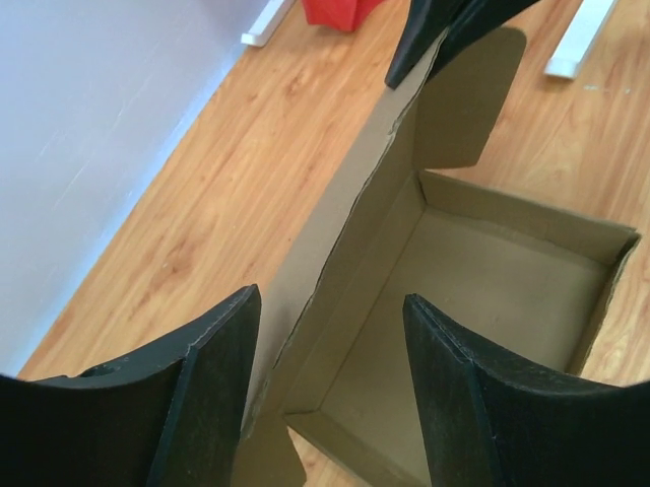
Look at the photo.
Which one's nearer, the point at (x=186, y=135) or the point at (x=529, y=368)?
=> The point at (x=529, y=368)
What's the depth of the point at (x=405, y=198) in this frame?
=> About 0.375 m
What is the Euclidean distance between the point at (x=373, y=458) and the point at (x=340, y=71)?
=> About 0.491 m
